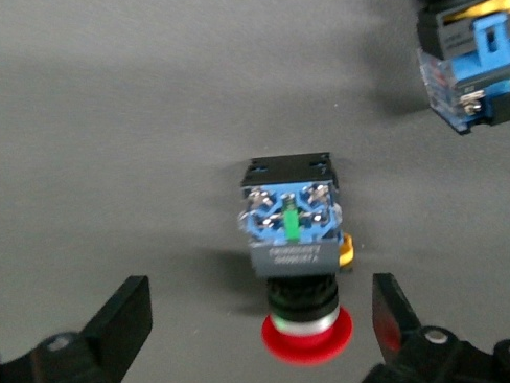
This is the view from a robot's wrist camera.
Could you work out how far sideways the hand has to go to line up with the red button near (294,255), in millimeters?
12 millimetres right.
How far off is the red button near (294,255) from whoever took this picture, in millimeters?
Approximately 150 millimetres.
